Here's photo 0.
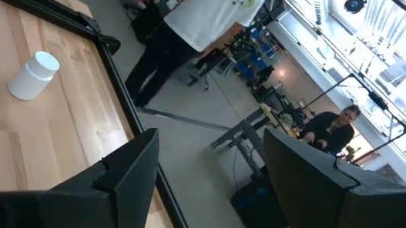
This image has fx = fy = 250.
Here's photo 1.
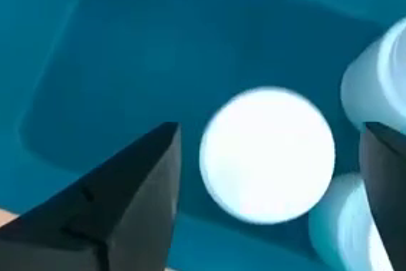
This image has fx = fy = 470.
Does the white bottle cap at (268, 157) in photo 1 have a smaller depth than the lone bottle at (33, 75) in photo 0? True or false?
true
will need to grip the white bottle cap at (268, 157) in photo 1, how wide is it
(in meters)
0.037 m
